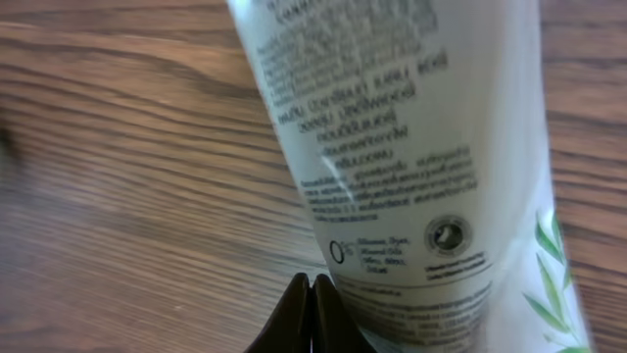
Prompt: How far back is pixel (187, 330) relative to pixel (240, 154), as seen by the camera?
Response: approx. 0.042 meters

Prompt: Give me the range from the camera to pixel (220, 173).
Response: approx. 0.117 meters

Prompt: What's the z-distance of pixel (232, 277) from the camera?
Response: approx. 0.134 meters

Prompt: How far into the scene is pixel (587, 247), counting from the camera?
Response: approx. 0.093 meters

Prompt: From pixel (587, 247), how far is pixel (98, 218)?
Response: approx. 0.184 meters

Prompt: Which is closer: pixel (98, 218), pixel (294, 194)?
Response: pixel (294, 194)

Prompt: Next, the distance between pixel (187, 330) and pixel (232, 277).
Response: approx. 0.047 meters

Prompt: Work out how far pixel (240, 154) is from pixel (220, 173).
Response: approx. 0.012 meters

